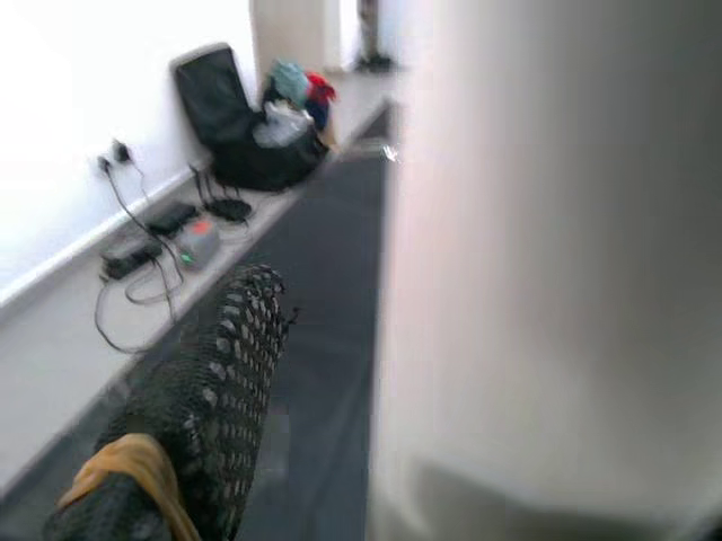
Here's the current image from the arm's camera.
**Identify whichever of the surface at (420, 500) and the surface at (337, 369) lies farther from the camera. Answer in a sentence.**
Of the surface at (420, 500) and the surface at (337, 369), the more distant from the viewpoint is the surface at (337, 369).

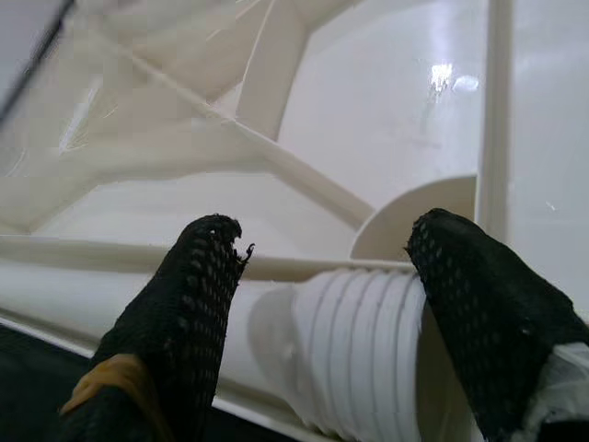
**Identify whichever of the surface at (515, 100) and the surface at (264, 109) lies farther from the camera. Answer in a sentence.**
Of the surface at (515, 100) and the surface at (264, 109), the more distant from the viewpoint is the surface at (264, 109).

